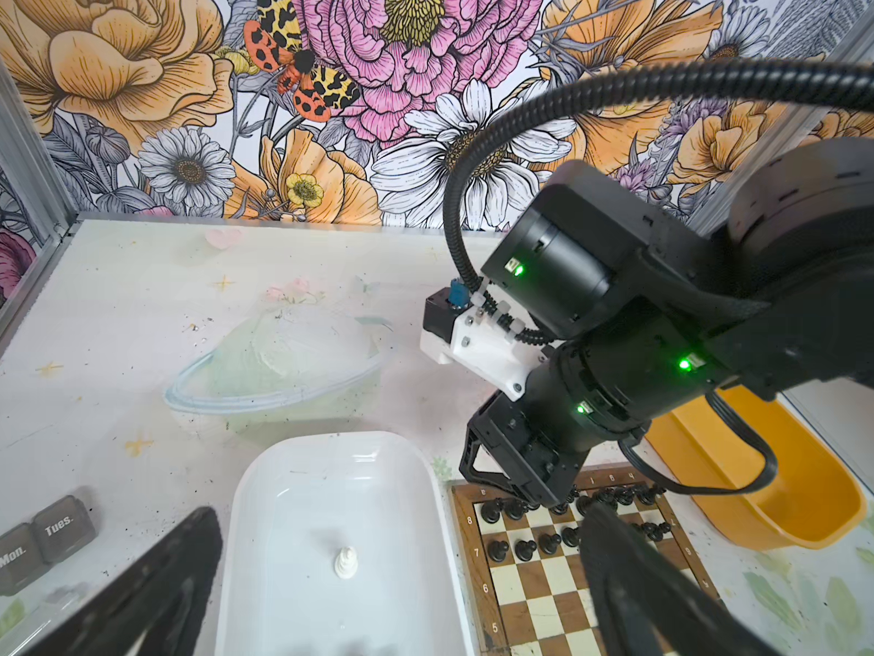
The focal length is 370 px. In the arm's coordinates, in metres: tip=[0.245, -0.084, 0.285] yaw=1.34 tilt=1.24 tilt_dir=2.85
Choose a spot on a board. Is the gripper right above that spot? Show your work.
Board: pixel (534, 613)
Going straight down, the gripper lands at: (339, 647)
Gap right in the picture ≈ 0.162 m
Gap up in the picture ≈ 0.021 m
Picture right, in the arm's axes = (cos(yaw), sin(yaw)) = (cos(1.34), sin(1.34)) = (0.229, 0.973)
Picture up, in the arm's axes = (-sin(yaw), cos(yaw)) = (-0.973, 0.229)
Move = gap right · picture right + gap up · picture up = 0.162 · (0.229, 0.973) + 0.021 · (-0.973, 0.229) = (0.017, 0.162) m
Goal = tip + move = (0.245, -0.084) + (0.017, 0.162) = (0.262, 0.078) m
Distance to move = √(0.017² + 0.162²) = 0.163 m
Lined up (within 0.02 m)? 0.163 ≥ 0.02, so no
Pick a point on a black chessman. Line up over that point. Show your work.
Black chessman: pixel (498, 548)
Going straight down, the gripper lands at: (339, 647)
Gap right in the picture ≈ 0.135 m
Gap up in the picture ≈ 0.063 m
Picture right, in the arm's axes = (cos(yaw), sin(yaw)) = (cos(1.34), sin(1.34)) = (0.229, 0.973)
Picture up, in the arm's axes = (-sin(yaw), cos(yaw)) = (-0.973, 0.229)
Move = gap right · picture right + gap up · picture up = 0.135 · (0.229, 0.973) + 0.063 · (-0.973, 0.229) = (-0.030, 0.146) m
Goal = tip + move = (0.245, -0.084) + (-0.030, 0.146) = (0.215, 0.062) m
Distance to move = √((-0.030)² + 0.146²) = 0.149 m
Lined up to begin with (within 0.02 m)? 0.149 ≥ 0.02, so no
